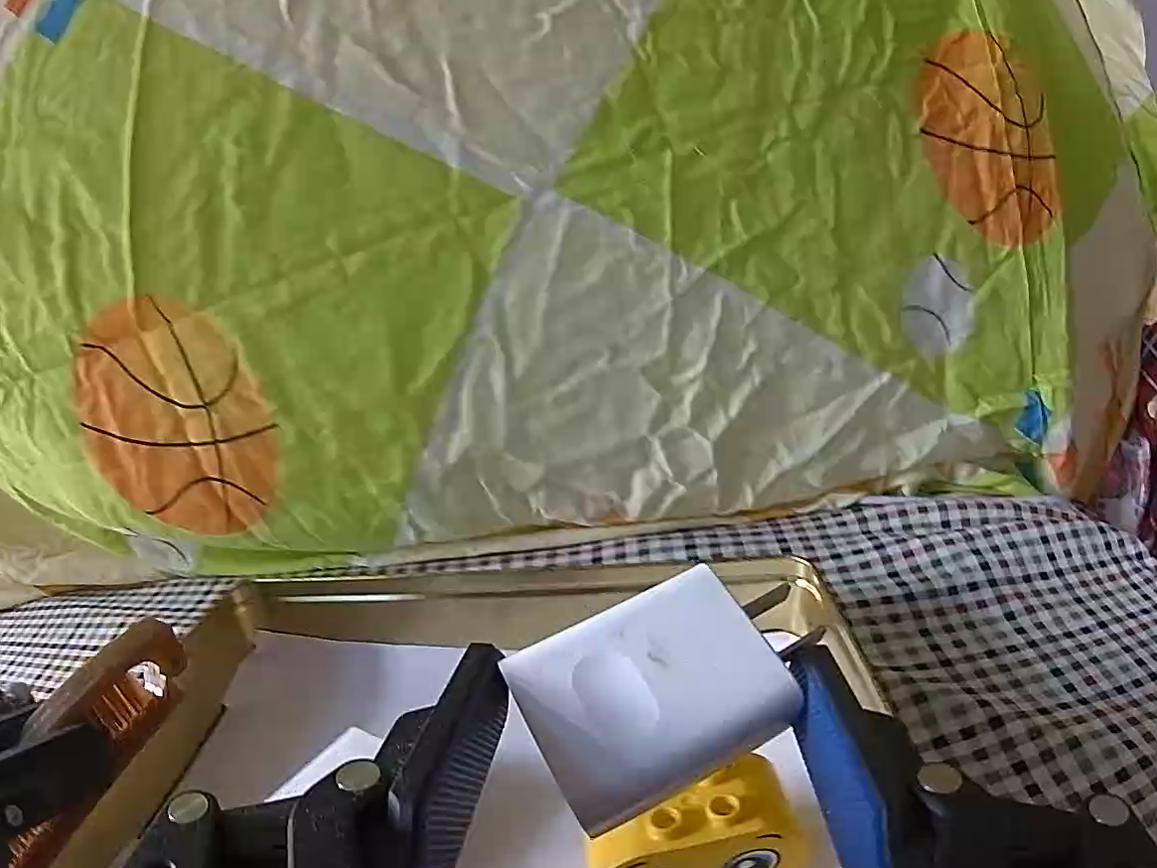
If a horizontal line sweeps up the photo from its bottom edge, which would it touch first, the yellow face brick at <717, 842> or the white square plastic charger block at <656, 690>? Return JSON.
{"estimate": "the yellow face brick"}
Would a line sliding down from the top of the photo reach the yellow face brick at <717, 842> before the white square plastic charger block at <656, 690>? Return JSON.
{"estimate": "no"}
